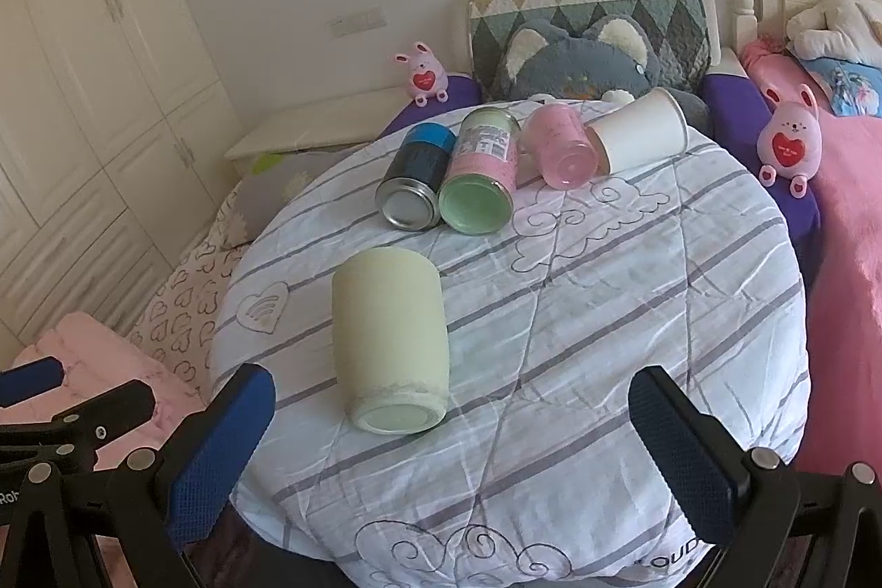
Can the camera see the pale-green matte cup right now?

Yes

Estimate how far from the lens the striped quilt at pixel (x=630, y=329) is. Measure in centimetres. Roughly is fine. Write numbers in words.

Twenty-six centimetres

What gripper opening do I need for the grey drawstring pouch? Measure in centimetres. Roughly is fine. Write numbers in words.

Grey drawstring pouch not visible

